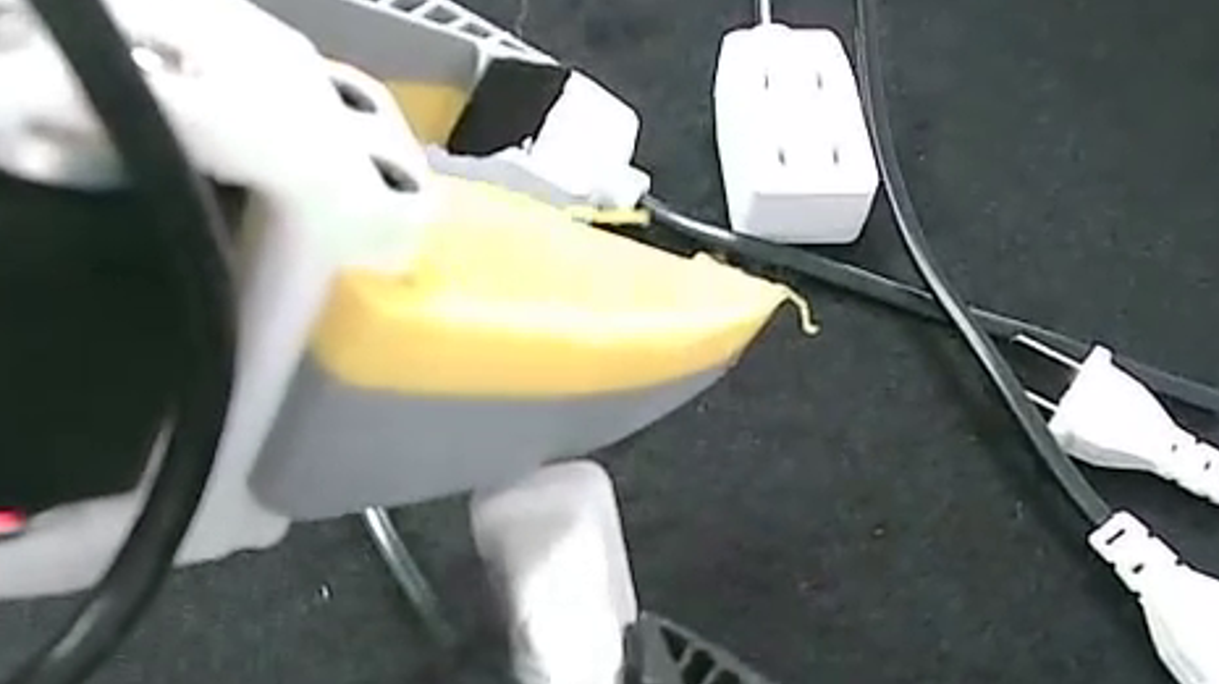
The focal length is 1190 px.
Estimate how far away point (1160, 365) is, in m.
0.257
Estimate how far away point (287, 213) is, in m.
0.084
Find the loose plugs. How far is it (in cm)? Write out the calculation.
Position in the image: (1136, 425)
Endpoints: (1084, 462), (1146, 391)
Span in the image = √((1146 − 1084)² + (462 − 391)²) = 94 px
True span ≈ 1.9 cm
Distance = focal length × true span / span in the image = 1190 × 1.9 / 94 = 24.1 cm
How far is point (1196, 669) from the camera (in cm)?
21.5
